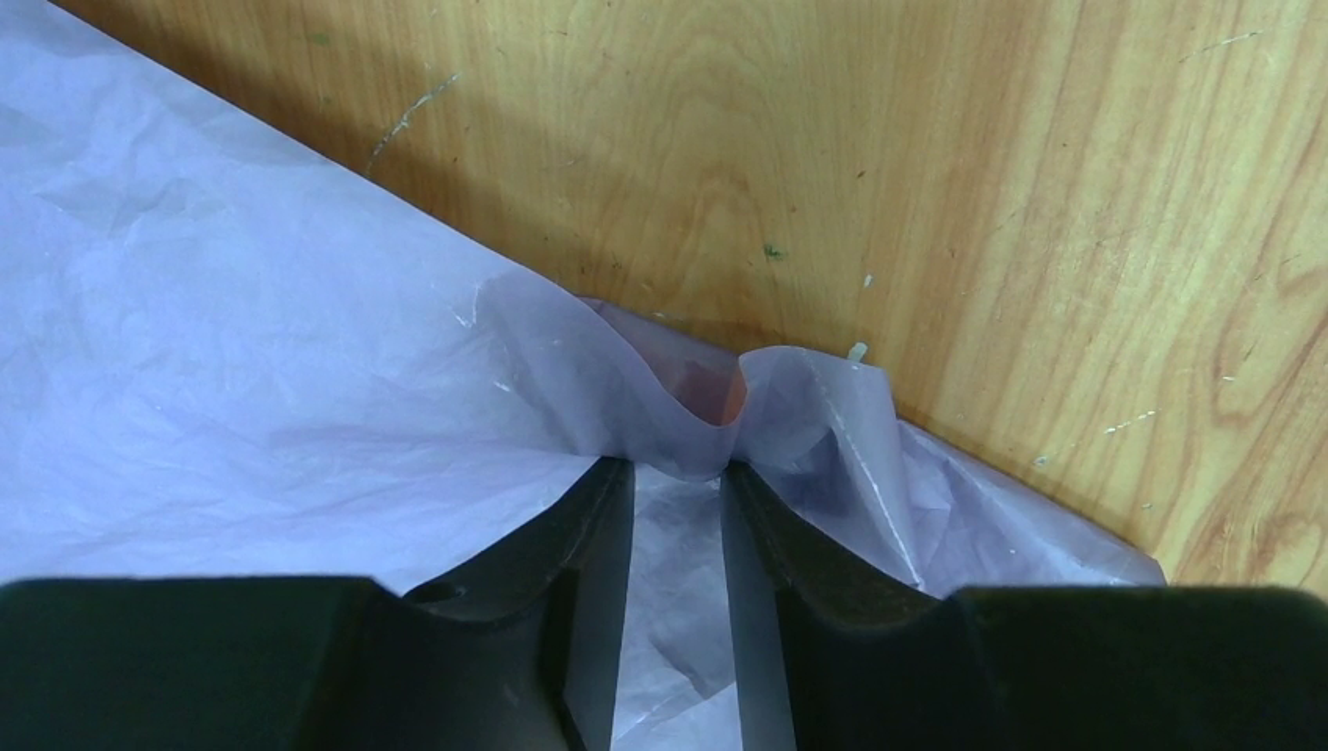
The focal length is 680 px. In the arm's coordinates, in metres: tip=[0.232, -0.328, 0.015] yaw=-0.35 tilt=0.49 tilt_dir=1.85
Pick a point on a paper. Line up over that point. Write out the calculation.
Paper: pixel (237, 393)
Spot straight below the gripper: (672, 466)
Error right in the picture ≈ -0.101 m
Error up in the picture ≈ 0.010 m
Picture right, in the arm's axes = (cos(yaw), sin(yaw)) = (cos(-0.35), sin(-0.35)) = (0.939, -0.343)
Picture up, in the arm's axes = (-sin(yaw), cos(yaw)) = (0.343, 0.939)
Move = error right * picture right + error up * picture up = -0.101 * (0.939, -0.343) + 0.010 * (0.343, 0.939) = (-0.091, 0.044) m
New position = tip + move = (0.232, -0.328) + (-0.091, 0.044) = (0.141, -0.284) m
Length of the move = sqrt((-0.091)^2 + 0.044^2) = 0.101 m
Already lined up (within 0.02 m)? 0.101 >= 0.02, so no
